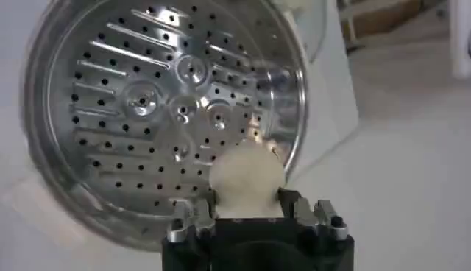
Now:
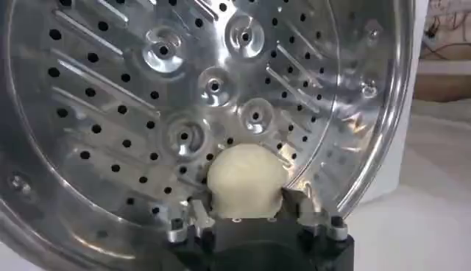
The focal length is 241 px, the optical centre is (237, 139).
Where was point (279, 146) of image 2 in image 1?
[242, 131]
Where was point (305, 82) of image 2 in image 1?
[244, 81]
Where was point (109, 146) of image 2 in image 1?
[131, 173]
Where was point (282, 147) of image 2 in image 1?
[245, 131]
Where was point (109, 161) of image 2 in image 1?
[134, 182]
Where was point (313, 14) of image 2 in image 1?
[232, 35]
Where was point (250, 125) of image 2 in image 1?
[216, 125]
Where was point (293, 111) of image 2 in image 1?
[243, 103]
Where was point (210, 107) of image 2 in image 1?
[184, 123]
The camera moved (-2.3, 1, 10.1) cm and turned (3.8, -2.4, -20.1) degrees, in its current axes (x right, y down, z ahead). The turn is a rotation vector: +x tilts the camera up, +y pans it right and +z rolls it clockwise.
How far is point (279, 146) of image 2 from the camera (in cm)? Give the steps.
In image 1: (242, 131)
Lens distortion: small
With the camera's turn undone = (242, 131) rotated by (-3.8, 2.4, 20.1) degrees = (252, 151)
Parallax in x = 252 - 279 = -27 px
Pixels from centre = 252 - 237 = 15 px
Depth = (focal length * move right - pixels from centre * move ahead) / parallax = (241 * (-2.3) - 15 * 10.1) / (-27) = (-554.3 - 151.5) / (-27) = -705.8 / (-27) = 26.1 cm
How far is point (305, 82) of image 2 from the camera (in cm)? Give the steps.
In image 1: (244, 81)
Lens distortion: small
With the camera's turn undone = (244, 81) rotated by (-3.8, 2.4, 20.1) degrees = (270, 105)
Parallax in x = 270 - 305 = -35 px
Pixels from centre = 270 - 237 = 33 px
Depth = (focal length * move right - pixels from centre * move ahead) / parallax = (241 * (-2.3) - 33 * 10.1) / (-35) = (-554.3 - 333.3) / (-35) = -887.6 / (-35) = 25.4 cm
